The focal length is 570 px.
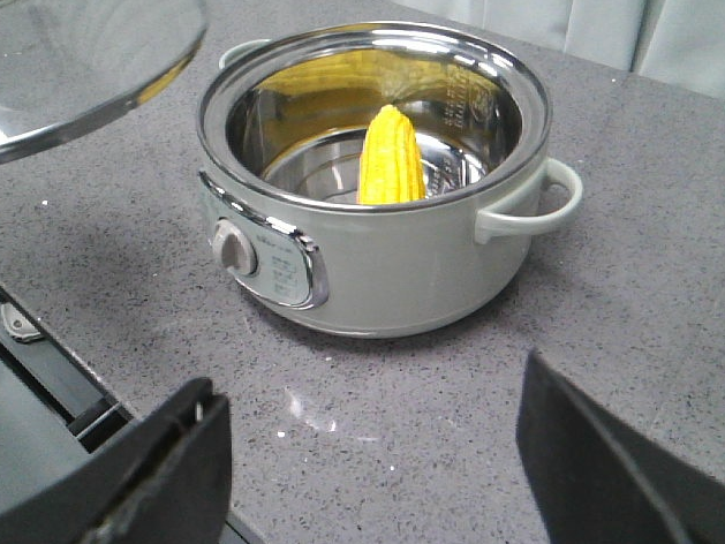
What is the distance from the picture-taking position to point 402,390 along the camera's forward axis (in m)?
0.384

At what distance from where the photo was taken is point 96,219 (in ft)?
1.682

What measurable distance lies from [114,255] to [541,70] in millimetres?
517

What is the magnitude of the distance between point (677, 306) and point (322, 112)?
1.041 ft

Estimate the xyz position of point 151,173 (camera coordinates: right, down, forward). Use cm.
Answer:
(-20.8, -9.7, 55.9)

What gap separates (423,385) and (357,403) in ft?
0.152

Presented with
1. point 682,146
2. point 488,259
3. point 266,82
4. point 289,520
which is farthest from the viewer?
point 682,146

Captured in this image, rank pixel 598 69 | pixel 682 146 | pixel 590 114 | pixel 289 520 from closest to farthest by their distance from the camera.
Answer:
pixel 289 520 → pixel 682 146 → pixel 590 114 → pixel 598 69

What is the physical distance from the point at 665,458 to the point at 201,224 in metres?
0.469

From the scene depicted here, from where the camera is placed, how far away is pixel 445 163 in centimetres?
47.2

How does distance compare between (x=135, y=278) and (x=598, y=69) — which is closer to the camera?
(x=135, y=278)

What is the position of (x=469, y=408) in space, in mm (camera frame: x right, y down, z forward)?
(70, 89, 373)

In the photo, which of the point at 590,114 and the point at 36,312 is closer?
the point at 36,312

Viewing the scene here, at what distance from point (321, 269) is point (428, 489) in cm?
14.4

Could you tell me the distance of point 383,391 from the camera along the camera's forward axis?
38.3cm

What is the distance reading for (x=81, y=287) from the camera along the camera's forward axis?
0.457 metres

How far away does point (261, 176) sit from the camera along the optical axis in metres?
0.443

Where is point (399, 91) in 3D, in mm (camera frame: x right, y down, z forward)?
(31, -154, 481)

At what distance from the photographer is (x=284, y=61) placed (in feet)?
1.450

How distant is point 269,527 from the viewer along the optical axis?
1.070ft

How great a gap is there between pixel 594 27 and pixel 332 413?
0.555 m

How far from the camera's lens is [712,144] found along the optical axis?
0.566 meters
